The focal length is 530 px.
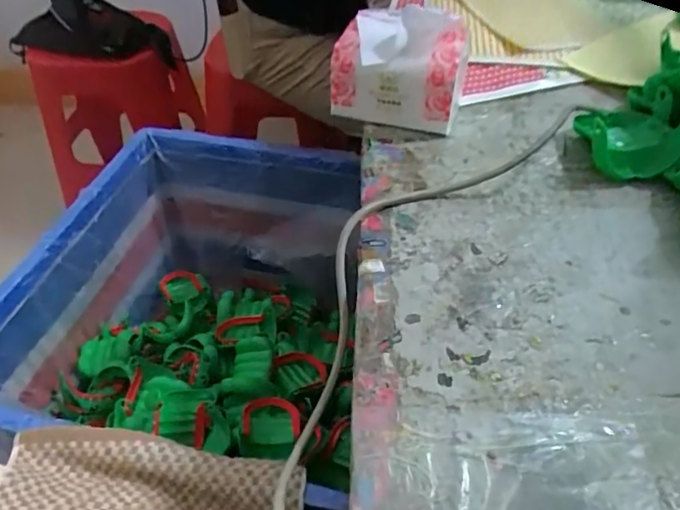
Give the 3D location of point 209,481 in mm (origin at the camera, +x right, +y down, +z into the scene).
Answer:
(-143, 248, 583)

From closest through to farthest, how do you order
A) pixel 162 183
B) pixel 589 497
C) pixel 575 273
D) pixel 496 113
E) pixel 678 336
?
pixel 589 497 → pixel 678 336 → pixel 575 273 → pixel 496 113 → pixel 162 183

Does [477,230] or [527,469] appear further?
[477,230]

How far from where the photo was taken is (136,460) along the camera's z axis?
1.957ft

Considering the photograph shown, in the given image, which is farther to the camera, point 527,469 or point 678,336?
point 678,336

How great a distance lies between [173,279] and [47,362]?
29.5 cm

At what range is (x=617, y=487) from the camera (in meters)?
0.309

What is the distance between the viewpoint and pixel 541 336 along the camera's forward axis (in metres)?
0.384

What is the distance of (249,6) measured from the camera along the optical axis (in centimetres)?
87.6

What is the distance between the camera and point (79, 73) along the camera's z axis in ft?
3.583

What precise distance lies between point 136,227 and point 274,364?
41.5cm

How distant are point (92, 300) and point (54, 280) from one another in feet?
0.362

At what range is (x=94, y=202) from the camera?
0.894m

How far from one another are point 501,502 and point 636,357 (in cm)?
14.8

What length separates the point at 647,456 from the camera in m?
0.322

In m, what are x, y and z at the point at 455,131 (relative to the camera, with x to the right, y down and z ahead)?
(0.116, -0.125, 0.535)

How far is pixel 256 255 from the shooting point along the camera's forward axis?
1.011 meters

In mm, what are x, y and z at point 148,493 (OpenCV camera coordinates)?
(-213, 265, 592)

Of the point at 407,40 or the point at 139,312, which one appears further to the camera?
the point at 139,312

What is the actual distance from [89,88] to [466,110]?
3.001 ft

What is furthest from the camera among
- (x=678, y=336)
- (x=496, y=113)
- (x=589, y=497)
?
(x=496, y=113)

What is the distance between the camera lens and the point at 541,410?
1.126 ft

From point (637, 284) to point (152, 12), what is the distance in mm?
1014
